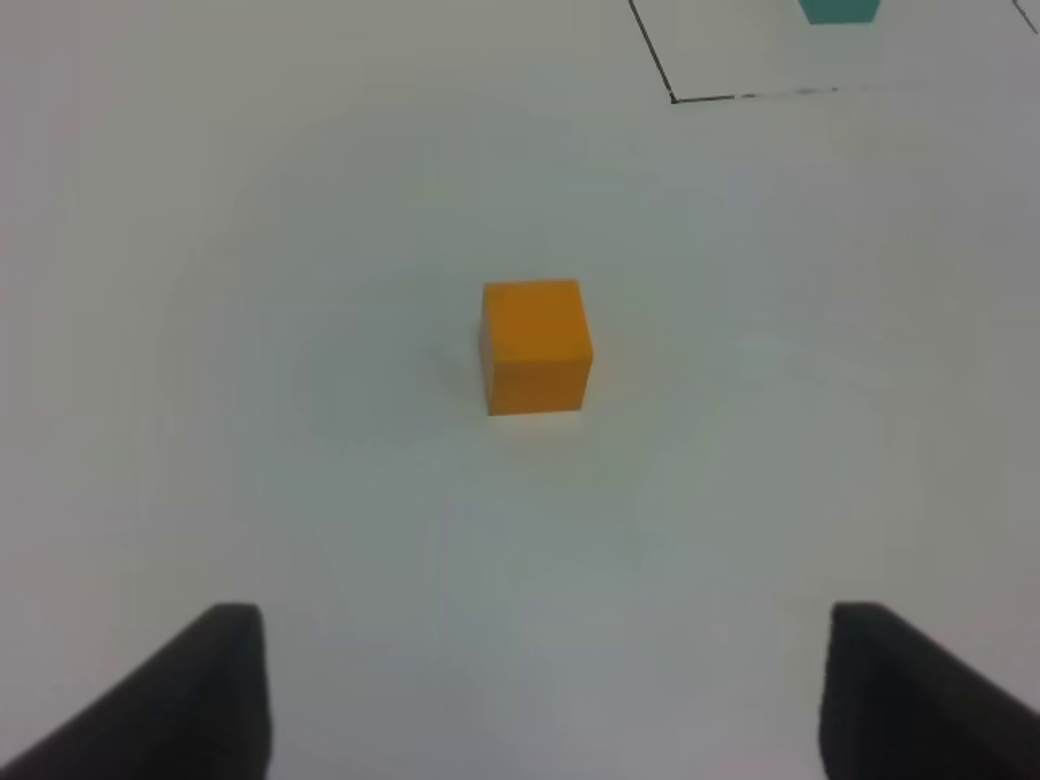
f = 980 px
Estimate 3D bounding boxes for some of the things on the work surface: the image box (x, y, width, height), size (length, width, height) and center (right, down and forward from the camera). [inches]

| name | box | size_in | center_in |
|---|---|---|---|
| orange cube | [481, 280, 112, 134] | [1.6, 1.6, 1.7] | [0.2, -0.6, 16.1] |

